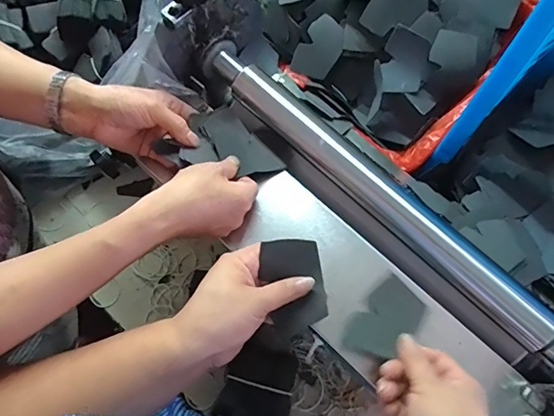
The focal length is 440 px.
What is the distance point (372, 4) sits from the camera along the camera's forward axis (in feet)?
1.78

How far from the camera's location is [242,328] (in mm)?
337

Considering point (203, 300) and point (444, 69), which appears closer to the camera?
point (203, 300)

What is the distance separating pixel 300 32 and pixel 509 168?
322 mm

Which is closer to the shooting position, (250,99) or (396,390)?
(396,390)

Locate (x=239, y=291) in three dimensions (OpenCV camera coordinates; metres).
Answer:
(-0.030, 0.066, 0.346)

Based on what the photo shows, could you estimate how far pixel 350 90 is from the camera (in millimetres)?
623

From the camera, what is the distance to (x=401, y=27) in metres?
0.55

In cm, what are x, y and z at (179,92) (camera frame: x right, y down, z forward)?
(-10.1, -11.9, 45.0)

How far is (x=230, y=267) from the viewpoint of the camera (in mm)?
360

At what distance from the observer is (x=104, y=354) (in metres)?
0.33

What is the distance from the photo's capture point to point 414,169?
55.3 cm

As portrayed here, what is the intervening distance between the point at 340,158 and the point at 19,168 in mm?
407

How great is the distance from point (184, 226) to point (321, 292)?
12.9 centimetres

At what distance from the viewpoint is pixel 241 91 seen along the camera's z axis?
0.47m

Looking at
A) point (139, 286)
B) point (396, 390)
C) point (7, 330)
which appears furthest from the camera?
point (139, 286)

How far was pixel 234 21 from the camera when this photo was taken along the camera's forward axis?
0.47 meters

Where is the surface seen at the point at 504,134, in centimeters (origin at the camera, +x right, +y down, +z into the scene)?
(29.4, -9.4, 56.3)

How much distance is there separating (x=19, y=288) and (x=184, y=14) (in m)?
0.28

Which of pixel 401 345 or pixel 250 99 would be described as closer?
pixel 401 345

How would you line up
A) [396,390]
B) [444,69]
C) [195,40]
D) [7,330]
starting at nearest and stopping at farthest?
[7,330] → [396,390] → [195,40] → [444,69]

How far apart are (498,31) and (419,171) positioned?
0.628 ft

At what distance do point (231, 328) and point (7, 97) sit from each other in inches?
12.22
